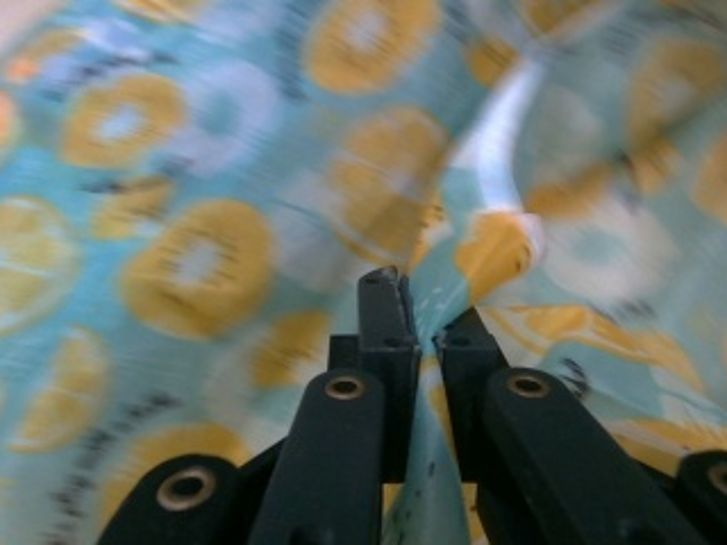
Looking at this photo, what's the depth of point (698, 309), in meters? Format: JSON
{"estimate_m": 0.170}
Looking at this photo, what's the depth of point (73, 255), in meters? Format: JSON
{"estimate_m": 0.154}
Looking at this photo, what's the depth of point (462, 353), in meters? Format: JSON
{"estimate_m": 0.081}
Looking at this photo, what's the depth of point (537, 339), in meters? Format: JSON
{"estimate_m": 0.119}
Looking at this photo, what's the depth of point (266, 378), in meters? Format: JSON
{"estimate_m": 0.148}
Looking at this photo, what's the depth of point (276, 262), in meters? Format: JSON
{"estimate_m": 0.150}
